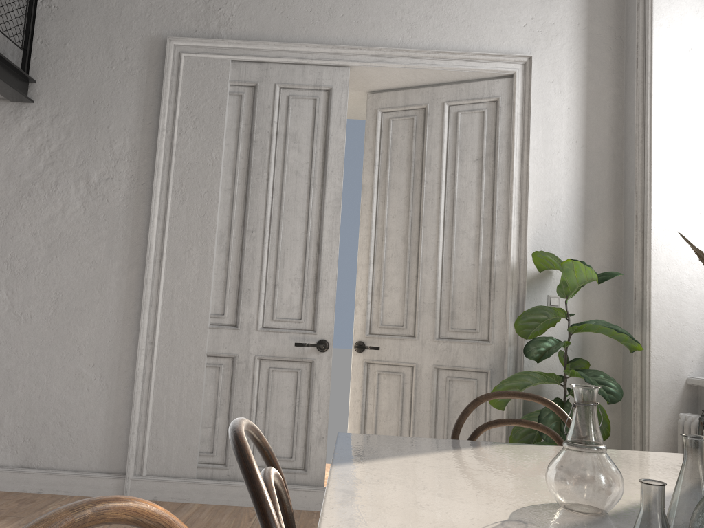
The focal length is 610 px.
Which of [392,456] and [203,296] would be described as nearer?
[392,456]

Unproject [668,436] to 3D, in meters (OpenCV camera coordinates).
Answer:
(1.75, 0.92, 3.36)

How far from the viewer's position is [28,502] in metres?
3.50

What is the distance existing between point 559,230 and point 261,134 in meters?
2.01

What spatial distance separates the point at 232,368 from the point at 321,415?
0.63 metres

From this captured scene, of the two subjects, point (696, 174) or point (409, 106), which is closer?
point (696, 174)

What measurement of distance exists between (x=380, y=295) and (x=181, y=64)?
202 centimetres

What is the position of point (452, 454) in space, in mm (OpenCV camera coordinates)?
(253, 469, 1542)

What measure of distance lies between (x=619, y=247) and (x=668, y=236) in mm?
388

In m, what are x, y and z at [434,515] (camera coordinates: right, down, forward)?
(0.14, 0.40, 1.00)

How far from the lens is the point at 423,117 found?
4.23 meters

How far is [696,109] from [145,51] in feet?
11.3

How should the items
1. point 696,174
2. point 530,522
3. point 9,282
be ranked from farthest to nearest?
point 9,282
point 696,174
point 530,522

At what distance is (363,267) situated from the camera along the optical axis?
4253mm

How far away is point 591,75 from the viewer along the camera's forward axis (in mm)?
3970

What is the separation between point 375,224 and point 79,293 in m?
1.99

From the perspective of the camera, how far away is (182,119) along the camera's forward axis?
156 inches

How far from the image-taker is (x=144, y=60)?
4013 millimetres

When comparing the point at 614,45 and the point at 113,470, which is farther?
the point at 614,45

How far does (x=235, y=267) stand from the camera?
390cm

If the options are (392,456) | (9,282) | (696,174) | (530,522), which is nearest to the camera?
(530,522)

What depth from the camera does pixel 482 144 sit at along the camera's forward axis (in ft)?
13.2

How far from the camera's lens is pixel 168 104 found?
3964 mm
